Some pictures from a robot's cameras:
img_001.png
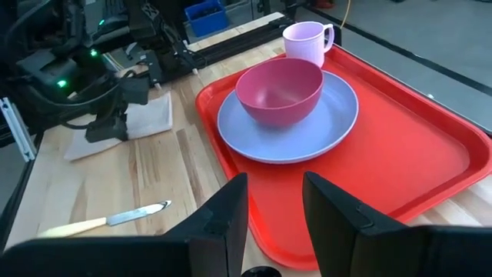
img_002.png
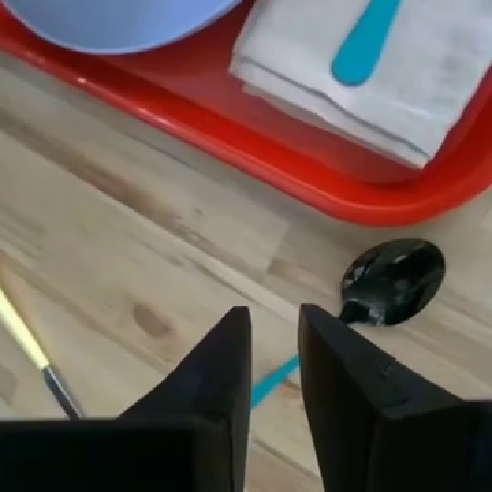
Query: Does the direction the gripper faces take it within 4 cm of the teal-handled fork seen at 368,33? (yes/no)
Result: No
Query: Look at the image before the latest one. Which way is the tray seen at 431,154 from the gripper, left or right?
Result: Should be right.
